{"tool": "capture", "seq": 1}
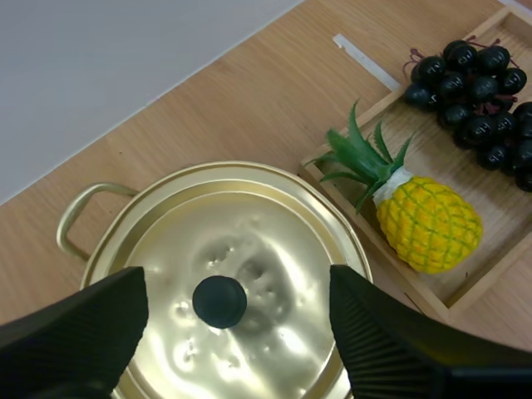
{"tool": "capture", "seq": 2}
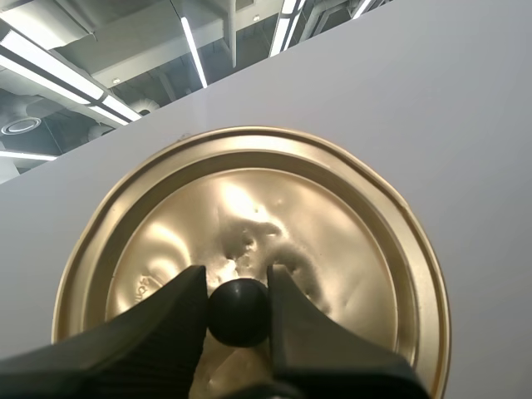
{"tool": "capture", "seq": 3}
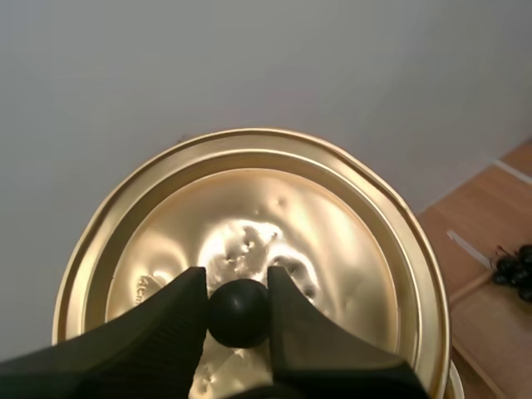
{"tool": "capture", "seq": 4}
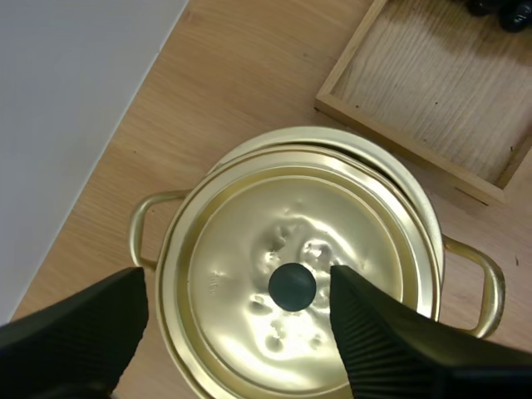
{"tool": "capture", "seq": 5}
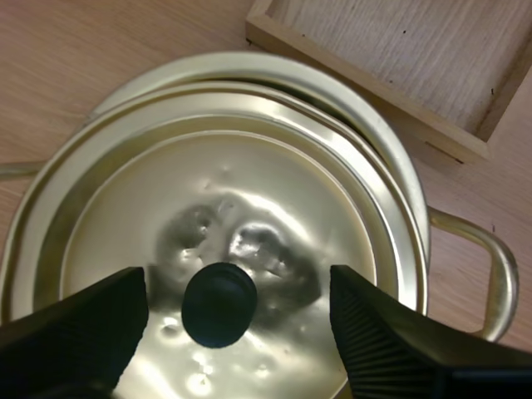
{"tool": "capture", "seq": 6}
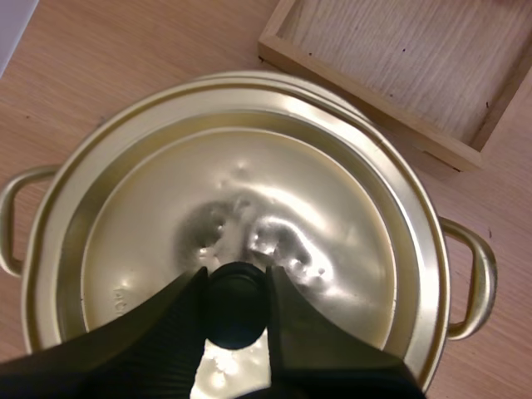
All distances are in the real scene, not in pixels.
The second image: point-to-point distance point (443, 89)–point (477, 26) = 3 inches
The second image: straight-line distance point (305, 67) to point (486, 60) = 6 inches
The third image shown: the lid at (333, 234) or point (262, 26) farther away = point (262, 26)
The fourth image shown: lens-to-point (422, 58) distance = 10 inches
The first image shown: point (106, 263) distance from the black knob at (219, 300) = 3 inches
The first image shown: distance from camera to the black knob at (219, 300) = 6 inches
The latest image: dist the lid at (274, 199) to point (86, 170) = 3 inches
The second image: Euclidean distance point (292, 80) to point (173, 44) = 10 inches
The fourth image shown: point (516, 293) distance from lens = 10 inches
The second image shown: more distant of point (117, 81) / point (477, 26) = point (117, 81)
